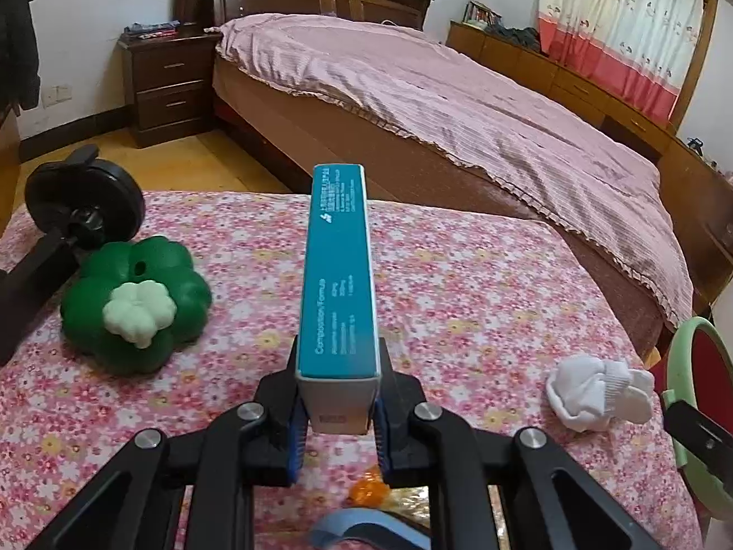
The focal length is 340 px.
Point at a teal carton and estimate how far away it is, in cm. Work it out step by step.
Position in the image: (340, 275)
Edge pixels: (301, 297), (374, 301)
Size in the image = √((374 − 301)² + (301 − 297)²) = 73 px
Physical size ≈ 1.9 cm
Distance = focal length × physical size ÷ size in the image = 340 × 1.9 ÷ 73 = 8.8 cm
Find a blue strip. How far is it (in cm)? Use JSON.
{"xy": [371, 540], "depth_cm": 11.2}
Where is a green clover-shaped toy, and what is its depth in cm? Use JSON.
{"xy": [137, 303], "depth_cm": 14.5}
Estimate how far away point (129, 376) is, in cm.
15.2
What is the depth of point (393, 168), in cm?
86.2
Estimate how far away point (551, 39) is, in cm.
218.1
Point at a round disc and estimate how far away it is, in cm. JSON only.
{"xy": [81, 202], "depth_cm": 17.5}
